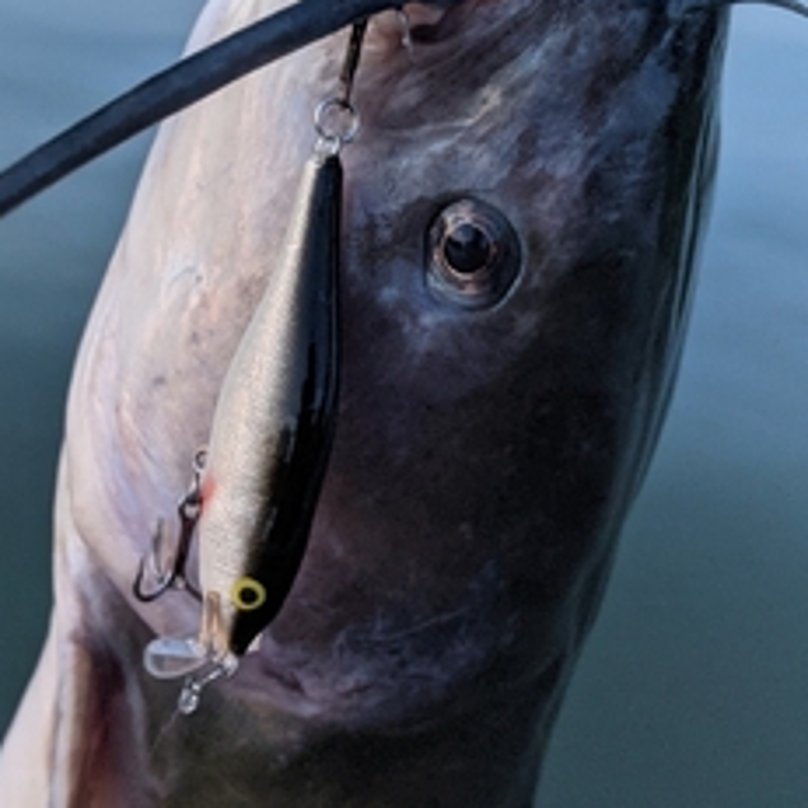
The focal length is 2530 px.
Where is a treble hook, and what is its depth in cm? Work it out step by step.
Position in the image: (180, 550)
Edges: (145, 603), (204, 449)
Size in pixels = √((204 − 145)² + (603 − 449)²) = 165 px
True size ≈ 2.2 cm
Distance from the camera = focal length × true size ÷ size in pixels = 2530 × 2.2 ÷ 165 = 33.7 cm
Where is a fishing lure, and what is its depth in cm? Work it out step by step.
Position in the image: (267, 435)
Edges: (190, 708), (358, 29)
Size in pixels = √((358 − 190)² + (708 − 29)²) = 699 px
True size ≈ 8.8 cm
Distance from the camera = focal length × true size ÷ size in pixels = 2530 × 8.8 ÷ 699 = 31.9 cm
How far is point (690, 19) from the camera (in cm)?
33.3
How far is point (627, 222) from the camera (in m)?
0.342
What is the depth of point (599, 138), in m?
0.336
